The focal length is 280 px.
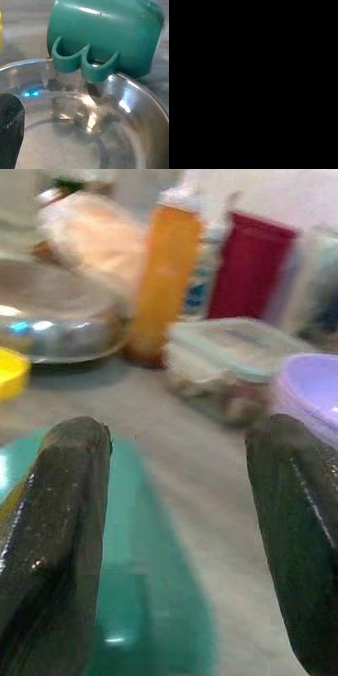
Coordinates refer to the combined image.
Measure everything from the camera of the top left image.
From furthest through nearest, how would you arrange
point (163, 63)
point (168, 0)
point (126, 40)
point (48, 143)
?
1. point (168, 0)
2. point (163, 63)
3. point (126, 40)
4. point (48, 143)

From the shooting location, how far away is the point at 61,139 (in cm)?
21.5

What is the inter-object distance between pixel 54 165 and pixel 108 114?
2.49 inches

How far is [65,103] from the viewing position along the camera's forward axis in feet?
0.789

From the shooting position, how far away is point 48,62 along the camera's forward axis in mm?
246

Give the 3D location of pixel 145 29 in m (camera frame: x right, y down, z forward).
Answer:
(0.051, -0.046, 0.232)

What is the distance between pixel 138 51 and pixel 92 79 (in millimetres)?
47

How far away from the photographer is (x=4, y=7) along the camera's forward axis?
0.393 m

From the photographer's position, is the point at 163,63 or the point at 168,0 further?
the point at 168,0

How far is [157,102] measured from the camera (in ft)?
0.711

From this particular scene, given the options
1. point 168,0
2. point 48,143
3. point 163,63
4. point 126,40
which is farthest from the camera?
point 168,0

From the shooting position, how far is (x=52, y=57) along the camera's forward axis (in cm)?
23.1

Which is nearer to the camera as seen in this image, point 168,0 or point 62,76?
point 62,76

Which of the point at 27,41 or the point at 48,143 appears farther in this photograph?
the point at 27,41

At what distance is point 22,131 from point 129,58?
0.156 metres

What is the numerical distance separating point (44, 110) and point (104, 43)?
77 mm

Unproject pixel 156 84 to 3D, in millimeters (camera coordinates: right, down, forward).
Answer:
(73, 0, 279)

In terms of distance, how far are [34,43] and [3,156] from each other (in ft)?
0.834

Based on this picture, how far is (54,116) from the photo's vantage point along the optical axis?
229mm

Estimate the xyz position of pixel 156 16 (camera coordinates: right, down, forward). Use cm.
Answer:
(6.2, -5.8, 23.8)

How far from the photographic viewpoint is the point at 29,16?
0.378 m

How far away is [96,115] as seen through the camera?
233 millimetres
